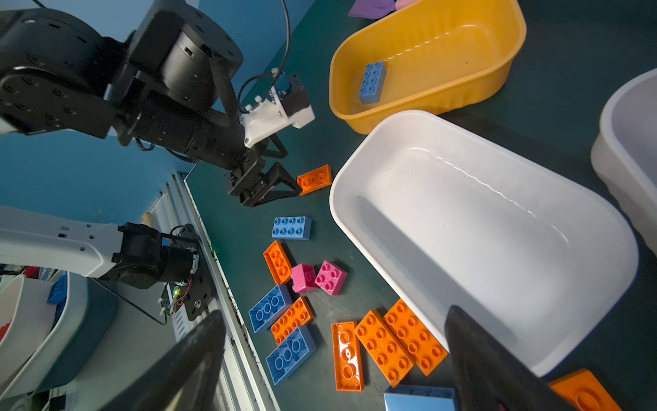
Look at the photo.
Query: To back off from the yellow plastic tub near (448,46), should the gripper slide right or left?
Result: left
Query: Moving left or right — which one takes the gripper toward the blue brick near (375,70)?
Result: right
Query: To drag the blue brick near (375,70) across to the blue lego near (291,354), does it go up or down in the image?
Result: down
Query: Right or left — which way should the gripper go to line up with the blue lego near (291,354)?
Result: left
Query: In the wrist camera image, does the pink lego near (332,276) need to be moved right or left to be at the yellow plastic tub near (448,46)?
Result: right
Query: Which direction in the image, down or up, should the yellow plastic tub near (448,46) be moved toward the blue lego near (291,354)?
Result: down
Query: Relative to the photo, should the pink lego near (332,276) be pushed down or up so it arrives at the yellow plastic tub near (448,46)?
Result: up
